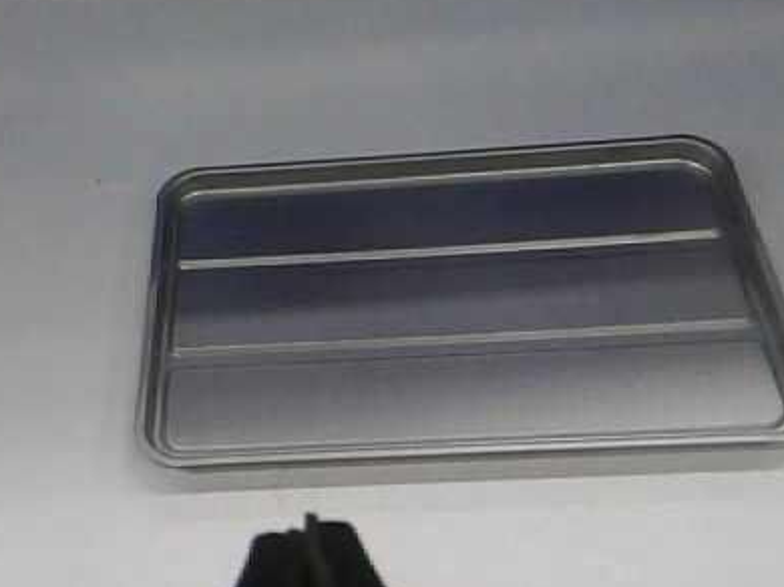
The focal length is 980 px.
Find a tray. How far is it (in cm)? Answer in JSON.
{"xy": [563, 296], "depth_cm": 37.2}
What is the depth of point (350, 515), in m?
0.328
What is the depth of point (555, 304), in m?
0.371
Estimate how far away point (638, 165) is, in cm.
40.6
